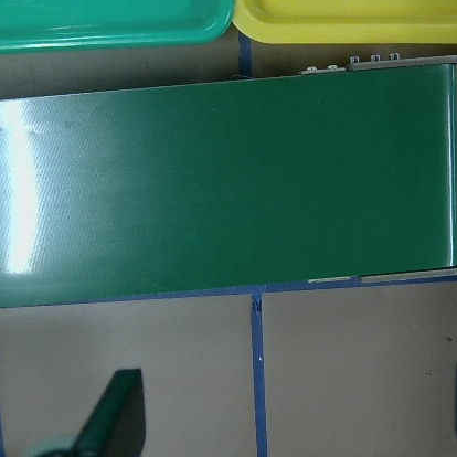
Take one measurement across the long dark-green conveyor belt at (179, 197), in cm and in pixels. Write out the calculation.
Real span ≈ 14.9 cm
Opposite edges: (170, 87), (188, 290)
Apparent span = √((188 - 170)² + (290 - 87)²) = 204 px
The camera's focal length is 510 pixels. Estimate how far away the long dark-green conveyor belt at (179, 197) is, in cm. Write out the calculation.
Depth = focal length × real span / apparent span = 510 × 14.9 / 204 = 37.2 cm
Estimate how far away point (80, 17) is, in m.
0.405
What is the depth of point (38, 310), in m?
0.454
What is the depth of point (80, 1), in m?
0.403
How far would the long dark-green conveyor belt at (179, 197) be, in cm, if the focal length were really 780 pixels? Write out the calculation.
Depth = focal length × real span / apparent span = 780 × 14.9 / 204 = 57.0 cm
